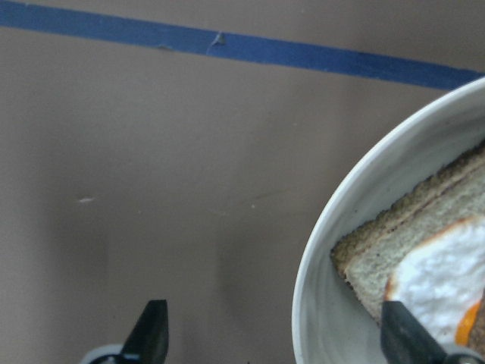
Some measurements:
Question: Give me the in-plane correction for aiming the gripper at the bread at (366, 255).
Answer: 0.037 metres to the right; 0.030 metres up.

